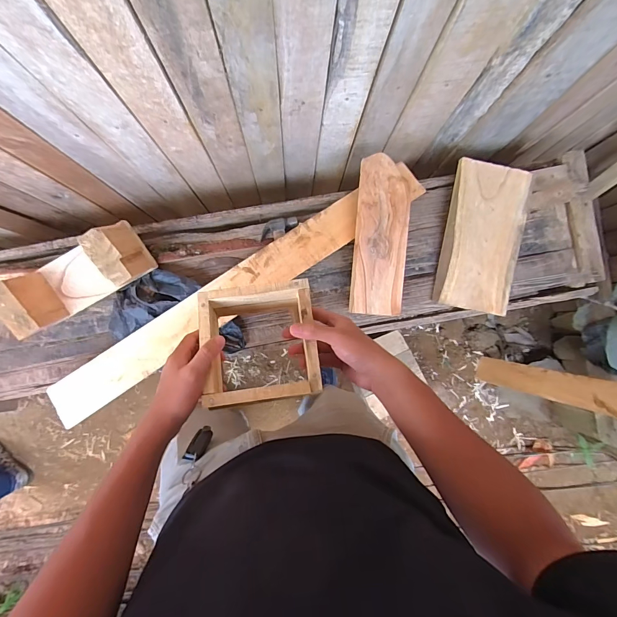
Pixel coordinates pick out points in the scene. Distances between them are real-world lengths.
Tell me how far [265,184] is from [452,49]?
52.4 cm

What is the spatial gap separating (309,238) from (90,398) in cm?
57.7

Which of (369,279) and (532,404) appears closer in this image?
(369,279)

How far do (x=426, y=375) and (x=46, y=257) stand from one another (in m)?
1.233

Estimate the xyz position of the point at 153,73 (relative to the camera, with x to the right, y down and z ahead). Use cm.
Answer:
(-22.4, -34.0, 50.6)

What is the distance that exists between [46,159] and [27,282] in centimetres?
24.4

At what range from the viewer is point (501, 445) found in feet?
4.548

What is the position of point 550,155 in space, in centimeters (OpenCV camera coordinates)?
(71.1, -45.0, 103.0)

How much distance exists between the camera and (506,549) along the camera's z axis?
12.90 inches

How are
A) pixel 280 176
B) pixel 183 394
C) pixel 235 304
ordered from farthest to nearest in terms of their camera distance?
pixel 280 176, pixel 235 304, pixel 183 394

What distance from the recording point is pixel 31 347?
80.0 centimetres

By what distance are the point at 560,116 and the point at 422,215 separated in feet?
1.242

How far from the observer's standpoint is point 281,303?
524 mm

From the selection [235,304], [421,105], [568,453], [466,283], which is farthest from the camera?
[568,453]

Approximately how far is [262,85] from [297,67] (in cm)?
6.6

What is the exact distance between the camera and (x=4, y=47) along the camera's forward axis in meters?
0.421

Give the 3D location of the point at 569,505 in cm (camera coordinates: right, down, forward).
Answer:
(104.0, 78.5, 139.4)

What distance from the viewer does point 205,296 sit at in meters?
0.470

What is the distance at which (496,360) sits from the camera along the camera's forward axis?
1268mm

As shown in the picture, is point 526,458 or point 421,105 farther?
point 526,458

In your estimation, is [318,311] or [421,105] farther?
[421,105]

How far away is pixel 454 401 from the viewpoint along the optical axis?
1311 millimetres

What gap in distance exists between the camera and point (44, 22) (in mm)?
398
